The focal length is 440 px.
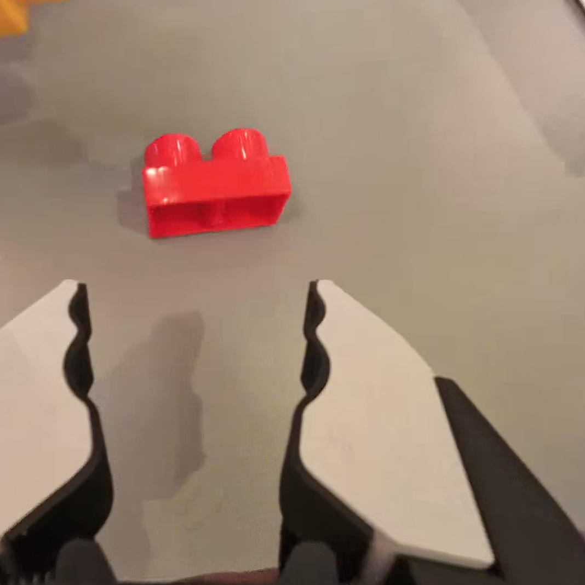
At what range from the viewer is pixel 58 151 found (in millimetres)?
202

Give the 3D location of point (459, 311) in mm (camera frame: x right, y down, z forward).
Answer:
(81, 11, 250)

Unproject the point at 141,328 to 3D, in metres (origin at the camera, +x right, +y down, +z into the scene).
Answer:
(-0.073, 0.017, 0.198)

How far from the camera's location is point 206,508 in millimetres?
193

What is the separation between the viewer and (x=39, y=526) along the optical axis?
0.06m

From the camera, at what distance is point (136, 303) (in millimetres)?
200

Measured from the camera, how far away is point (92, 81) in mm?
214

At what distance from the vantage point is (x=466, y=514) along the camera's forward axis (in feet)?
0.23

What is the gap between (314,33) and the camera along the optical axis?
0.26 metres

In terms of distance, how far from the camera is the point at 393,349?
4.06 inches

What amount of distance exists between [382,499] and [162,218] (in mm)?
172

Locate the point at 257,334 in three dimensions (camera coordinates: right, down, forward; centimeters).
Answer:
(-2.0, 2.1, 21.5)

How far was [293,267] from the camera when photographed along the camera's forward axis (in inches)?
8.95
